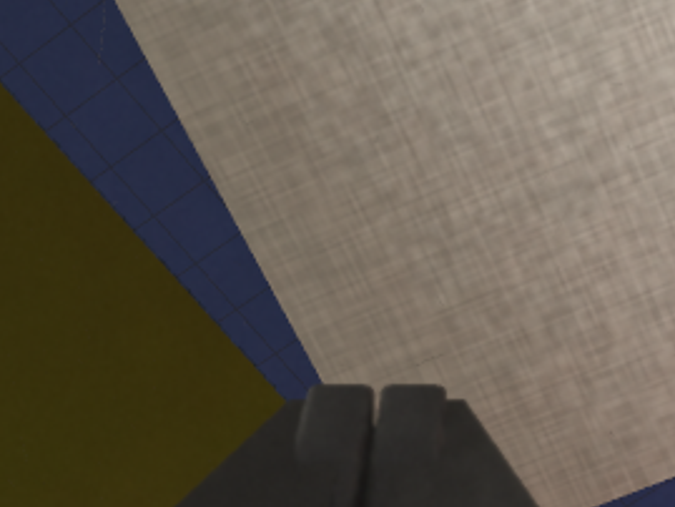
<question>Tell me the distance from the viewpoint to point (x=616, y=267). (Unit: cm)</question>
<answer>About 38.5 cm from the camera.</answer>
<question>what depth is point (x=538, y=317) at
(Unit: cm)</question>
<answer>Approximately 39.6 cm.</answer>
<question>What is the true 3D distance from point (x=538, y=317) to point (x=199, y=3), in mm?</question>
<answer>Estimated: 159 mm.</answer>
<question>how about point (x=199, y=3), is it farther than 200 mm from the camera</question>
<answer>Yep.</answer>
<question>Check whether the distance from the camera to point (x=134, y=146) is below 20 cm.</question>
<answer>Nope.</answer>
